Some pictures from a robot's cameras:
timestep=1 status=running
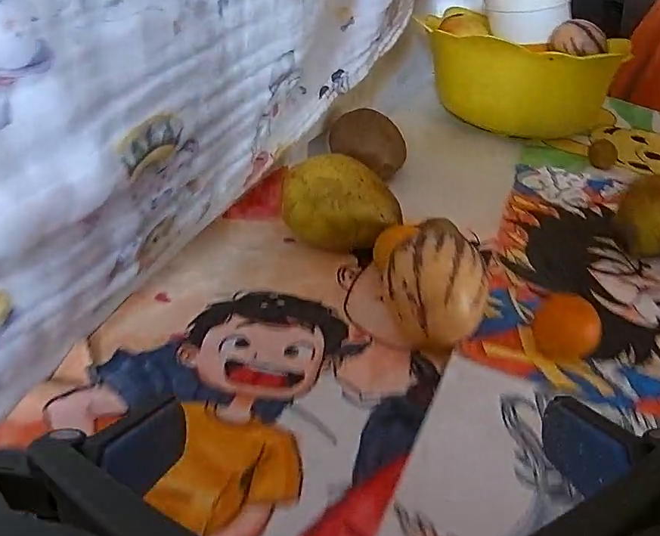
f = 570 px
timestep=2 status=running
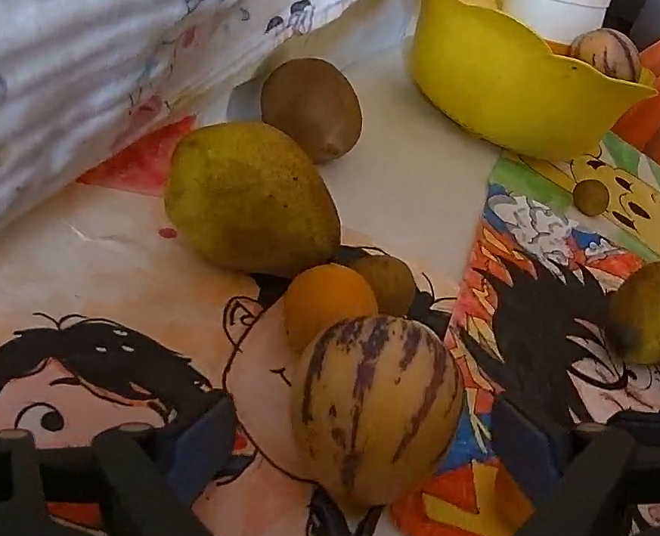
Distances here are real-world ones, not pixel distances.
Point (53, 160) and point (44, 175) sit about 0.5 cm from each other.
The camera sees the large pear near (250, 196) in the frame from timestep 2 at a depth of 18.7 cm.
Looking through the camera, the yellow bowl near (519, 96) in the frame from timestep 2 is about 34.7 cm away.
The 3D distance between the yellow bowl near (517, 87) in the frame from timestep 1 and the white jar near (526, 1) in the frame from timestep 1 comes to 7.9 cm.
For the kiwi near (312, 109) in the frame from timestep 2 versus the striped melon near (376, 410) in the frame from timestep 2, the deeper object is the kiwi.
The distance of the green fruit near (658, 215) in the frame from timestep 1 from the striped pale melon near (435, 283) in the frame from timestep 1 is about 17.6 cm.
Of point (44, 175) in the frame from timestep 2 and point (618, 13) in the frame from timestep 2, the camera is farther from point (618, 13) in the frame from timestep 2.
